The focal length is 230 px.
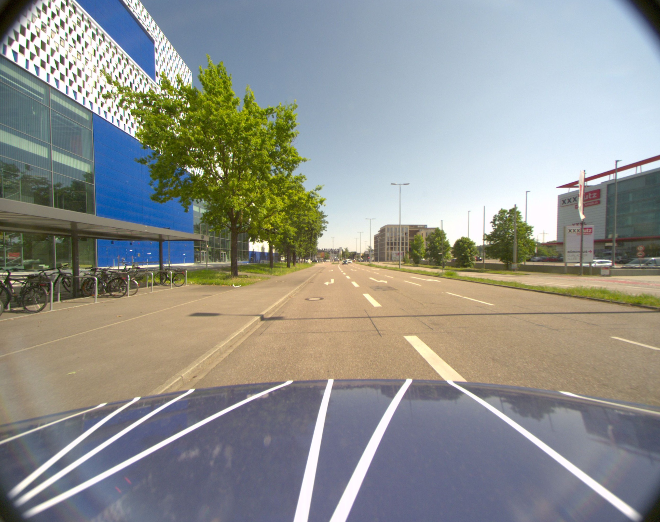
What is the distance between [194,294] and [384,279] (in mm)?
12837

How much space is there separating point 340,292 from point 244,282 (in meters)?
7.61

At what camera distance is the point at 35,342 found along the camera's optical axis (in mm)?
4433

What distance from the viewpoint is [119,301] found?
8462mm

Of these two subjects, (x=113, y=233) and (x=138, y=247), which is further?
(x=138, y=247)

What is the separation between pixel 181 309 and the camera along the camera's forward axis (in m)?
7.61

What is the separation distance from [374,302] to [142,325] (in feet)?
23.4

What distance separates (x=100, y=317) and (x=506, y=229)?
44.9m

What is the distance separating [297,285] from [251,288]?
10.4ft

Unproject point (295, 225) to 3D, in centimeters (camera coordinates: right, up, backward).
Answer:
(-438, 466, -2828)

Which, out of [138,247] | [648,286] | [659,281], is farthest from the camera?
[138,247]

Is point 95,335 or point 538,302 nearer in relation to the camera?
point 95,335

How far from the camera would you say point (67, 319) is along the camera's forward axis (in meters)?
6.09

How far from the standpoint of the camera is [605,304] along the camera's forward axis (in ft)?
23.8

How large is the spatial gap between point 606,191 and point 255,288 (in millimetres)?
112465

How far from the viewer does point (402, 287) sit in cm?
1336

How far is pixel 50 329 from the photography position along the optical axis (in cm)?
525

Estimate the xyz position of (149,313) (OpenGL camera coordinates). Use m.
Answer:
(-5.46, -1.50, -6.96)

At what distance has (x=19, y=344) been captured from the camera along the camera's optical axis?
4295 mm

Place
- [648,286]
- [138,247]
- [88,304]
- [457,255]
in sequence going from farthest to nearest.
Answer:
1. [457,255]
2. [138,247]
3. [648,286]
4. [88,304]

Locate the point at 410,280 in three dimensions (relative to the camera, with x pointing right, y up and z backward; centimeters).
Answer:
(587, -125, -1717)

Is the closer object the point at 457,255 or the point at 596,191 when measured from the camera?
the point at 457,255

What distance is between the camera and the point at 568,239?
2702 cm
